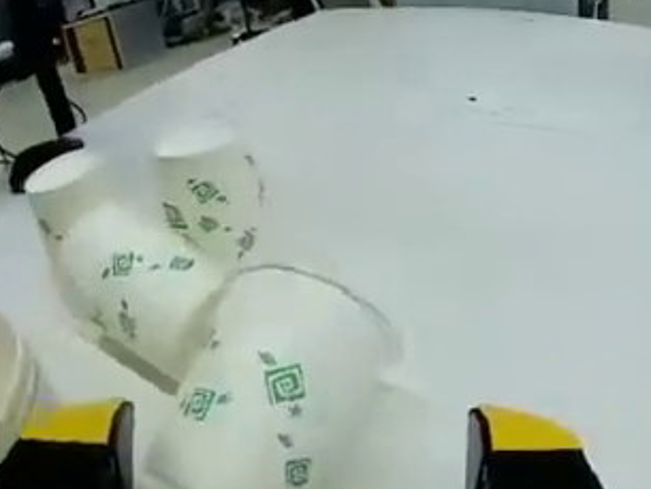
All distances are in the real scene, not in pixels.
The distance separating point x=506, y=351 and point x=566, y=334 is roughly thirty-three millimetres.
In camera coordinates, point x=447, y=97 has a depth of four hundred sixty-one millimetres.
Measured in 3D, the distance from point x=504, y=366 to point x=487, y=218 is one hundred eighteen millimetres.
